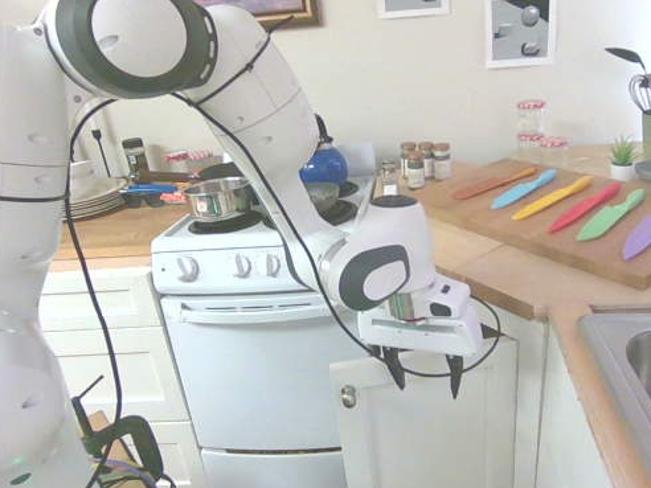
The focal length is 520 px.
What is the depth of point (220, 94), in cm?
51.2
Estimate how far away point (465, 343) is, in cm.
77.7
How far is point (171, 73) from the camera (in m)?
0.422
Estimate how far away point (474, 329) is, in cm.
76.1
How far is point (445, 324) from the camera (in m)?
0.780
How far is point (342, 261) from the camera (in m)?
0.673
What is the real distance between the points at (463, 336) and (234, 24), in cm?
51.9
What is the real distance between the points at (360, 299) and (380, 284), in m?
0.032
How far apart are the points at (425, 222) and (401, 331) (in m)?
0.192
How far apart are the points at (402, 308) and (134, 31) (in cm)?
50.5
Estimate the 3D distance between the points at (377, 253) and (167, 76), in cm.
34.2
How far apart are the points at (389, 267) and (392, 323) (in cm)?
17.3
